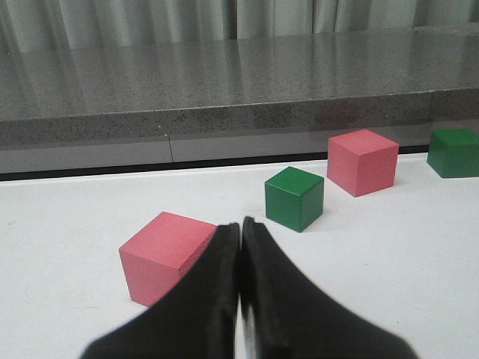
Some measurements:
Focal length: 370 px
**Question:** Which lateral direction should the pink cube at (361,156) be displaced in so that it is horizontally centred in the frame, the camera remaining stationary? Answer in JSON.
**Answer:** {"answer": "left"}

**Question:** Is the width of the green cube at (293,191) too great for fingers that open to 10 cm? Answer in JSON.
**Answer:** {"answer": false}

